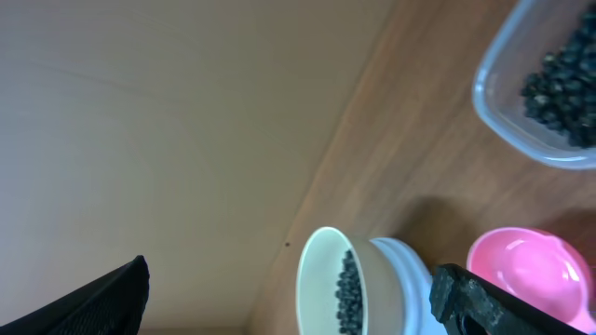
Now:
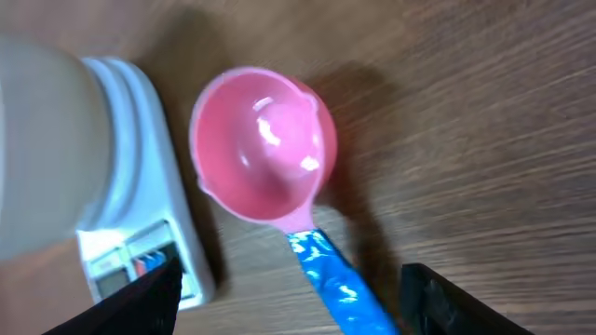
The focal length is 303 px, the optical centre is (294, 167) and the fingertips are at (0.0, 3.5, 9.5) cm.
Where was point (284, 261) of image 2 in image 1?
out of view
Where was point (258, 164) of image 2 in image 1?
[522, 291]
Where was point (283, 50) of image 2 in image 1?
[510, 211]
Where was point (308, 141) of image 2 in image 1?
[560, 267]
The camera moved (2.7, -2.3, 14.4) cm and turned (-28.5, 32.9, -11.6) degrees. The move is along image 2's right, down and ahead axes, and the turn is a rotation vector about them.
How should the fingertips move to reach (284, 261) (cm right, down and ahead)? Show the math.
Match in image 1: out of view, so can't triangulate
Estimated depth ≈ 17.8 cm
Right of the camera = (x - centre x) × depth / focal length = (284 - 294) × 17.8 / 303 = -0.6 cm
Down from the camera = (y - centre y) × depth / focal length = (261 - 167) × 17.8 / 303 = 5.5 cm
From the fingertips = (right, down, depth) - fingertips = (-0.6, 5.5, 17.8) - (0.0, 3.5, 9.5) = (-0.6, 2.0, 8.3) cm
Between the fingers? no
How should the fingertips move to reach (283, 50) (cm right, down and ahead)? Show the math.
Match in image 1: (510, 211)
Lens distortion: small, but there's too little parallax to triangulate reliably
Estimated depth ≈ 17.6 cm
Right of the camera = (x - centre x) × depth / focal length = (283 - 294) × 17.6 / 303 = -0.6 cm
Down from the camera = (y - centre y) × depth / focal length = (50 - 167) × 17.6 / 303 = -6.8 cm
From the fingertips = (right, down, depth) - fingertips = (-0.6, -6.8, 17.6) - (0.0, 3.5, 9.5) = (-0.6, -10.3, 8.1) cm
Between the fingers? no
